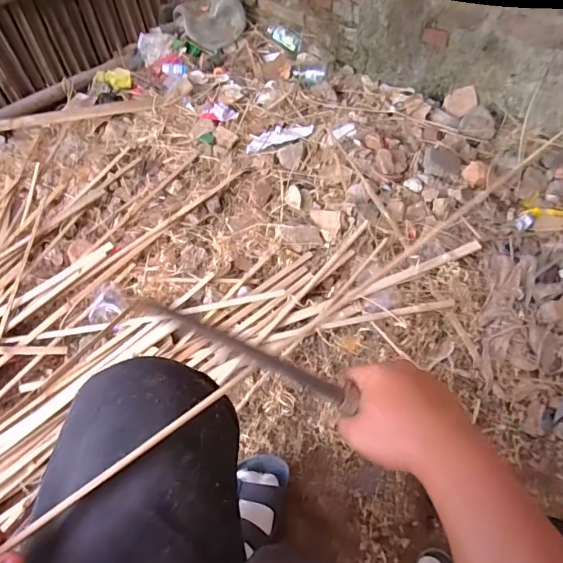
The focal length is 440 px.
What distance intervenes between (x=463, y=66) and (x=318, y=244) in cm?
68.8

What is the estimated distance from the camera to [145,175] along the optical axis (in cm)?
118.7

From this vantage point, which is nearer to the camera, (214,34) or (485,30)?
(485,30)

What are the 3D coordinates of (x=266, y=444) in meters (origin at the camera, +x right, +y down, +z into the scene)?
(-0.027, 0.294, 0.796)

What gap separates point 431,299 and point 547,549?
0.656 metres

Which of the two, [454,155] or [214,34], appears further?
[214,34]

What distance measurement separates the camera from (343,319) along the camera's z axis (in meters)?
0.912

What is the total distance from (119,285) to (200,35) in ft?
3.368

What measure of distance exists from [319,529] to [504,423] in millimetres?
381

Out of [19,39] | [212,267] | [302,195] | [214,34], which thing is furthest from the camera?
[214,34]

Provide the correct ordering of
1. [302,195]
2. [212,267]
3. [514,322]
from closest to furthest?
[514,322] → [212,267] → [302,195]

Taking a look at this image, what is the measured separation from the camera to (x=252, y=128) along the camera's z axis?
1.272 m

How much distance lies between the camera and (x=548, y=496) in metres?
0.733

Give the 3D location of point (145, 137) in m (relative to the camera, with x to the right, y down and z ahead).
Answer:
(-0.392, -0.415, 1.276)

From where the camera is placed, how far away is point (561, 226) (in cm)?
99.3

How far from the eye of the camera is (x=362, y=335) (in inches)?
35.33

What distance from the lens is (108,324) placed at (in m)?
0.931

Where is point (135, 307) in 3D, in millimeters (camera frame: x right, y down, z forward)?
(-310, 55, 936)

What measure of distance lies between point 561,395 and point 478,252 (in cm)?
31.9

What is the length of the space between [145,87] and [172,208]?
0.550 meters

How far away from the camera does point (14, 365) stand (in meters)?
0.896

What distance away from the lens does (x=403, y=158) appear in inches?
45.20

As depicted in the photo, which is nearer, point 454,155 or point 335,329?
point 335,329
